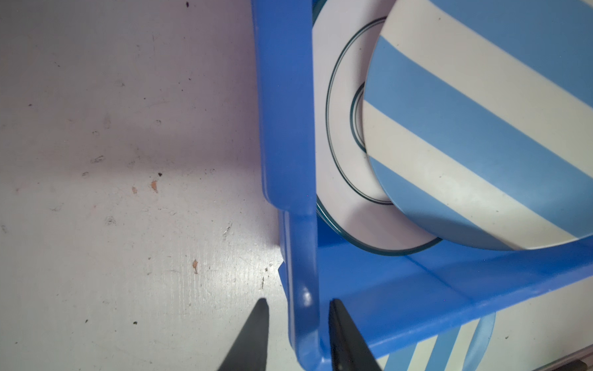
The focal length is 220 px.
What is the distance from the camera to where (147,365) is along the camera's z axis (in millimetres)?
173

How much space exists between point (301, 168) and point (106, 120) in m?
0.141

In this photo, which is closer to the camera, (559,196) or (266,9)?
(266,9)

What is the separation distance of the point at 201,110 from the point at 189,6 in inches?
2.41

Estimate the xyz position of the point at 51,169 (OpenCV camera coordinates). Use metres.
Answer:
(-0.151, -0.009, 0.139)

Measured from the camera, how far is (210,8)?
150 mm

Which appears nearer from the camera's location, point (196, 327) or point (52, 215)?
point (52, 215)

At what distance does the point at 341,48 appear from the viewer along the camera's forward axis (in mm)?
145

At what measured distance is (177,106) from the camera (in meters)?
0.153

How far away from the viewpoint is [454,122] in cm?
15.1

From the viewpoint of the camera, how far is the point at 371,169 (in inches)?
6.50

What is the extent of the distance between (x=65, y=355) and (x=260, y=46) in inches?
9.03

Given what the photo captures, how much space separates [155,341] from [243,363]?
0.160m

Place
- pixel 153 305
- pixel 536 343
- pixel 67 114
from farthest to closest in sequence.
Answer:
pixel 536 343
pixel 153 305
pixel 67 114

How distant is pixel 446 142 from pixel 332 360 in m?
0.148

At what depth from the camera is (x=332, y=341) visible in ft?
0.278

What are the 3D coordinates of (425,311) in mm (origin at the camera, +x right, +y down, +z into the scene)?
(74, 67, 125)

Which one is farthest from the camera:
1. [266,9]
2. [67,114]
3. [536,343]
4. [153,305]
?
[536,343]

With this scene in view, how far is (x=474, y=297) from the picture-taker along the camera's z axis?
0.133m

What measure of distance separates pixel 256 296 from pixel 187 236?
76mm

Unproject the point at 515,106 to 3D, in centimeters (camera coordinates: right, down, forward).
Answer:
(13.9, -4.7, 13.9)

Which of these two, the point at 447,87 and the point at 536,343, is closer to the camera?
the point at 447,87

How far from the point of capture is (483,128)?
148 mm
